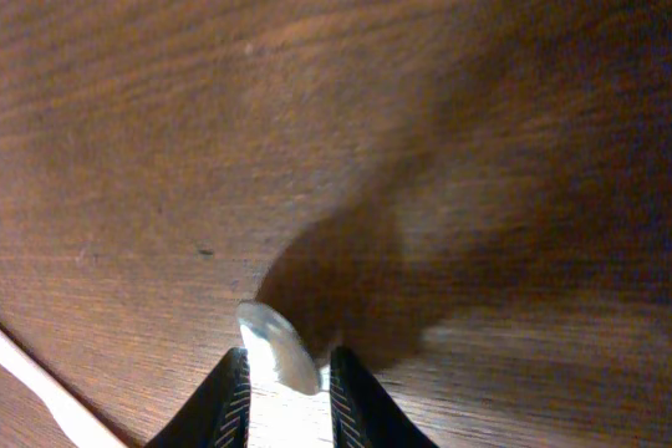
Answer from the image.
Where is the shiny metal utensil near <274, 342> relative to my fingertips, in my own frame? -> I'd say 0.004m left, 0.002m up and 0.007m forward.
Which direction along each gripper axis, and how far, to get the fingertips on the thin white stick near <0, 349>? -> Go 0.141m left, 0.066m down and 0.076m forward.
